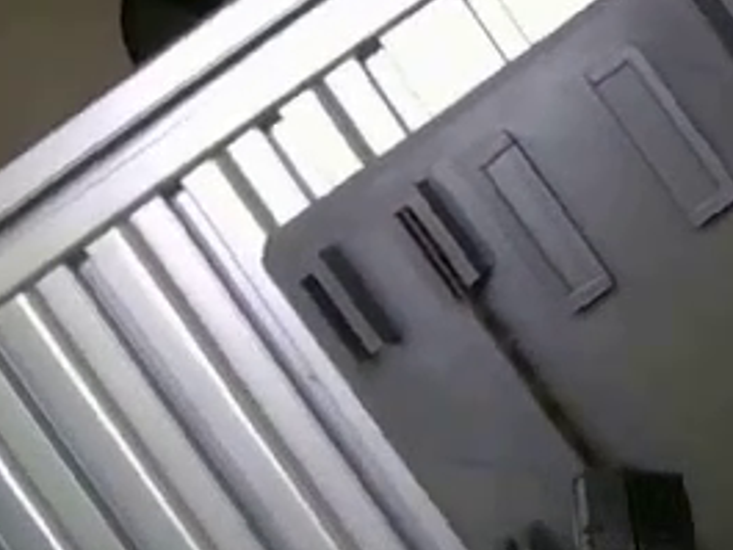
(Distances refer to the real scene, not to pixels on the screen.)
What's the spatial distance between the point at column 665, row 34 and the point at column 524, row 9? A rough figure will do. Around 46mm.
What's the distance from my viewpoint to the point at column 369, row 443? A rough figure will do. Around 367mm.
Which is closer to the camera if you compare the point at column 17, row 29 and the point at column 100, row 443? The point at column 100, row 443.
